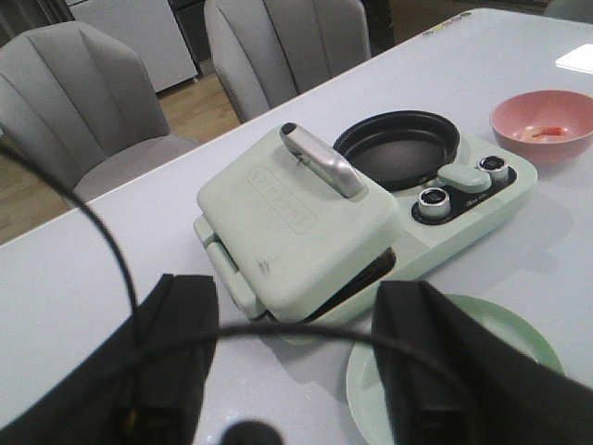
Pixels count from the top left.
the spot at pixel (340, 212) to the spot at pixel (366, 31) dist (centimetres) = 104.7
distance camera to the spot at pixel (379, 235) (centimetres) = 42.7
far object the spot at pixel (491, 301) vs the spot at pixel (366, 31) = spot at pixel (366, 31)
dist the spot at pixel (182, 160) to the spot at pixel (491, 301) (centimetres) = 61.9
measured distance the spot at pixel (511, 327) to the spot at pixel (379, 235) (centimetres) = 15.3
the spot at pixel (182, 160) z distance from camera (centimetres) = 87.6
